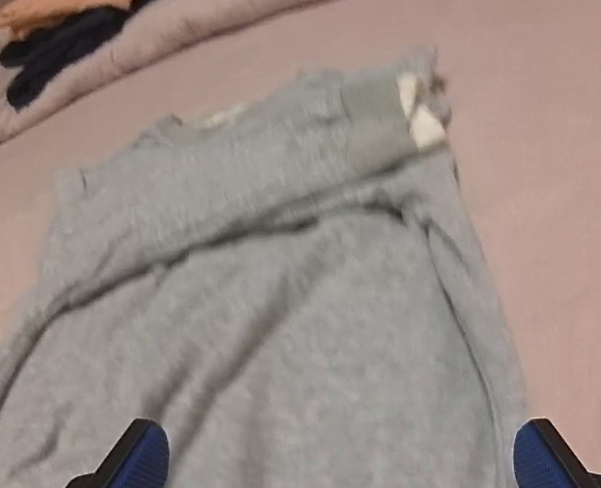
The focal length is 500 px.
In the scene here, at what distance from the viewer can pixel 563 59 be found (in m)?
0.34

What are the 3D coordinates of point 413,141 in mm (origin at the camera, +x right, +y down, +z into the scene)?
(67, -63, 296)

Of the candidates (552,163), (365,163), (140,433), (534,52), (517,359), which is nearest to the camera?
(140,433)

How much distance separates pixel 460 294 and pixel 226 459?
0.398ft

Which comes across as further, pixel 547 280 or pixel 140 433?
pixel 547 280

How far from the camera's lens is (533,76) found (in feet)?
1.11

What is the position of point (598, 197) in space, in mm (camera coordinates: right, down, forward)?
(153, -28, 228)

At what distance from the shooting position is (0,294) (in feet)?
1.35

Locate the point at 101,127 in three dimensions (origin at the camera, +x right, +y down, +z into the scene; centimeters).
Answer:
(-27.3, -16.3, 64.1)

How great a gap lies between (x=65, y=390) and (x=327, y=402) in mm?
173

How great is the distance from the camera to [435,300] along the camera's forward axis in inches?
8.48

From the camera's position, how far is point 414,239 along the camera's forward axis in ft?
0.81

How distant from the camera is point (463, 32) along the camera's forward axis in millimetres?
439

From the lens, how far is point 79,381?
272 millimetres

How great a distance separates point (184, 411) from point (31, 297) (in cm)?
20.7

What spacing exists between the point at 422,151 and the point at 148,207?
0.629 feet

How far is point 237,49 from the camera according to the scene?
65.2cm

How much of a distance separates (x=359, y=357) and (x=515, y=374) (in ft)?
0.22

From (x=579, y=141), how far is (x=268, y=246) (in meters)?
0.20

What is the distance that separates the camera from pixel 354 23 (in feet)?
1.84

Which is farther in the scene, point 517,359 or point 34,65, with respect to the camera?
point 34,65

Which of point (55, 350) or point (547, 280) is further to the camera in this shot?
point (55, 350)

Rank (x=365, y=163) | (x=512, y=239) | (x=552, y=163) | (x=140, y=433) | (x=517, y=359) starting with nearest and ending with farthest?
(x=140, y=433) < (x=517, y=359) < (x=512, y=239) < (x=552, y=163) < (x=365, y=163)
